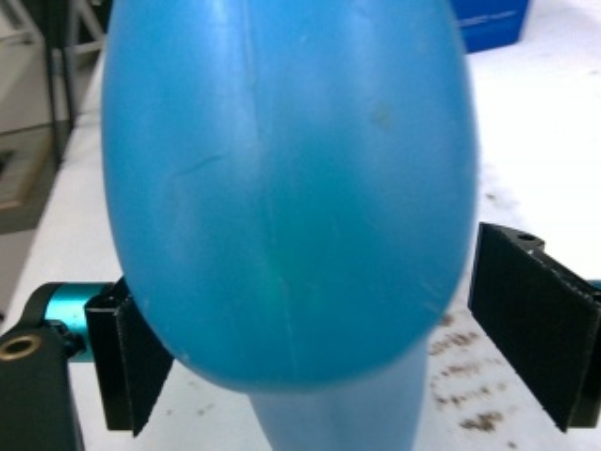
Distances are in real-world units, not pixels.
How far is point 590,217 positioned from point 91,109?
0.393 meters

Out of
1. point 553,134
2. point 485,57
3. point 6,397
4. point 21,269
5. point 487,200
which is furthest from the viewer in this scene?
point 21,269

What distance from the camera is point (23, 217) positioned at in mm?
1291

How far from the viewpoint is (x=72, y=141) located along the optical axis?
0.345 meters

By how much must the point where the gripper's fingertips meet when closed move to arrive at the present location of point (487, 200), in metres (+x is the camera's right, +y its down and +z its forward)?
(0.101, -0.021, 0.124)

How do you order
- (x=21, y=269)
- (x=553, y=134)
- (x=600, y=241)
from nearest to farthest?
(x=600, y=241) → (x=553, y=134) → (x=21, y=269)

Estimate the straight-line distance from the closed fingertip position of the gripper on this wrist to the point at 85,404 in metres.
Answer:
0.159

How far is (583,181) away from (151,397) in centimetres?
25.2

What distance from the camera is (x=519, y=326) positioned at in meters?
0.089

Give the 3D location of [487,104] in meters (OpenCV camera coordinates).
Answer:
(0.132, -0.086, 0.291)

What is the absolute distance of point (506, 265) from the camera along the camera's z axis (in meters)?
0.093

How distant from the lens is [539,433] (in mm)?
160

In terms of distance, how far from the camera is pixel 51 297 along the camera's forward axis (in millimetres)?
73

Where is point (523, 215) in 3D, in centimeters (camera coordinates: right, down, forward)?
(12.2, -0.6, 22.6)

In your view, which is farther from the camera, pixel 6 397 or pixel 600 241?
pixel 600 241

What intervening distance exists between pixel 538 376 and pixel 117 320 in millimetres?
82

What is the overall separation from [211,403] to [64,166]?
24.2cm

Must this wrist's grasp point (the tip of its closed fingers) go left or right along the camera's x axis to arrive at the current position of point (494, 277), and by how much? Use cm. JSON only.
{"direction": "right", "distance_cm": 4.0}

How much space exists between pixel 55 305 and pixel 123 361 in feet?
0.053

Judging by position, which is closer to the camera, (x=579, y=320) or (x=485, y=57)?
(x=579, y=320)

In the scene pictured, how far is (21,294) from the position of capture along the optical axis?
0.244m

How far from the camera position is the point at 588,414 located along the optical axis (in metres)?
0.074

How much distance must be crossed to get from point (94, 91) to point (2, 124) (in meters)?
1.644

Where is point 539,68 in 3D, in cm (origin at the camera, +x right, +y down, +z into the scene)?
(17.9, -11.8, 30.9)

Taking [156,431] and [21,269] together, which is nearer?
[156,431]

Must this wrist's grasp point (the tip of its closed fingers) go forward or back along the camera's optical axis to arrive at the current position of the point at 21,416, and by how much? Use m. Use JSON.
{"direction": "back", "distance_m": 0.065}

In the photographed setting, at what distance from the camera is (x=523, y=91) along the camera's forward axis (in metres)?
0.295
